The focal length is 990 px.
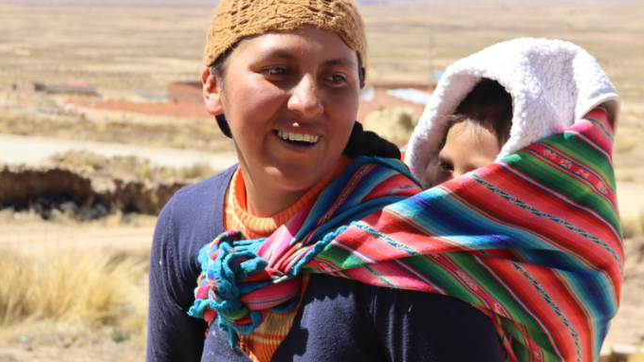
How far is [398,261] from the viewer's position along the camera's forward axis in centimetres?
160

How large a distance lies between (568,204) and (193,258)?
2.41 ft

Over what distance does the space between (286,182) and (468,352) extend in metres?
0.44

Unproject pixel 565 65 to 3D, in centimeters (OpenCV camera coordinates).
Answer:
(49, -23, 195)

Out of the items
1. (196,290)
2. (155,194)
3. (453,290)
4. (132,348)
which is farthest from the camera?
(155,194)

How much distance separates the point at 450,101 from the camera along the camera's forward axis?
2.17 metres

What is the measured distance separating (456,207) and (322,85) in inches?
12.4

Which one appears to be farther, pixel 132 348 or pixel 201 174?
pixel 201 174

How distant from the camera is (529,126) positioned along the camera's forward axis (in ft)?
6.04

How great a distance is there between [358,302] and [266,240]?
0.25 metres

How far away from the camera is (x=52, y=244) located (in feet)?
37.7

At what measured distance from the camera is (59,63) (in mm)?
77860

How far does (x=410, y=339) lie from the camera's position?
1555 mm

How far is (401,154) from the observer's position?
7.12ft

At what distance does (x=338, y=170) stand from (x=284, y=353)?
1.15ft

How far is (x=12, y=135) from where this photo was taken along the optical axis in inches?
1197

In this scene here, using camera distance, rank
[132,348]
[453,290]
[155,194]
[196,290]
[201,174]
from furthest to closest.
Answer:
[201,174]
[155,194]
[132,348]
[196,290]
[453,290]

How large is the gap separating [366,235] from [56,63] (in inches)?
3120

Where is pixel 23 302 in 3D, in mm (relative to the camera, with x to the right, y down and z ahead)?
(-2595, 1063, 8781)

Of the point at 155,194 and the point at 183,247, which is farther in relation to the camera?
the point at 155,194

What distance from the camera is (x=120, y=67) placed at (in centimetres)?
7607

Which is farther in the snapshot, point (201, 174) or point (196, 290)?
point (201, 174)

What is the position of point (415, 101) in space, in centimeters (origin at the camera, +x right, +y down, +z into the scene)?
(280, -236, 2938)
